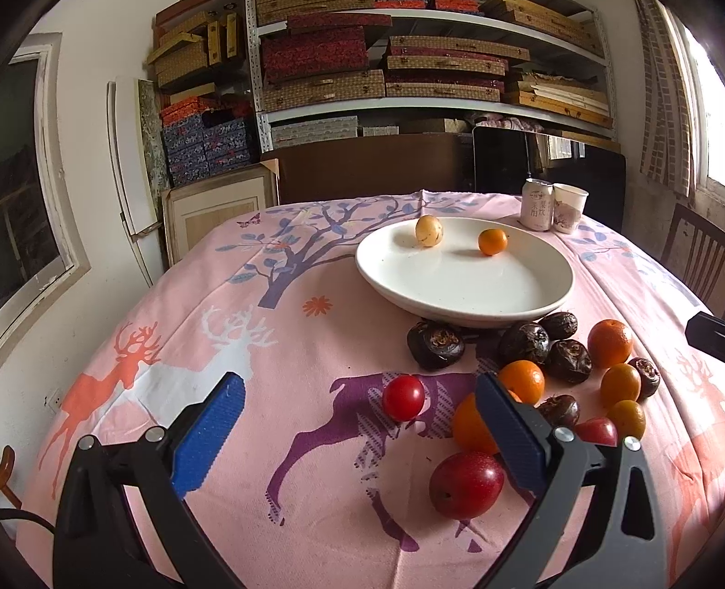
how far away is the spot at <152, 280> from the camera in this shot
Report lengths in inches. Answer in JSON.

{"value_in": 46.1}

Find the depth of the drink can near <538, 204>. Report lengths in inches. Answer in JSON.

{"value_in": 16.5}

Depth to the red tomato near <403, 398>, please. Report lengths in inches. Answer in JSON.

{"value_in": 6.6}

Between the dark red fruit near <467, 484> and the small orange near <493, 241>, what's closest to the camera? Answer in JSON.

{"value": "dark red fruit"}

How much distance separates the camera from the paper cup near <569, 208> (inches)? Answer in JSON.

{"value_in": 15.6}

From where the camera stands, is the spot at <168, 249> or the spot at <452, 331> closer? Answer in JSON.

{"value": "spot at <452, 331>"}

The spot at <515, 372> or the spot at <510, 237>: which one is farther away from the camera? Answer in JSON.

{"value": "spot at <510, 237>"}

Give an estimate of the distance between the yellow fruit near <428, 230> and the dark red fruit near <467, 484>. Report lengths in inches. Answer in JSON.

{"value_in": 12.5}

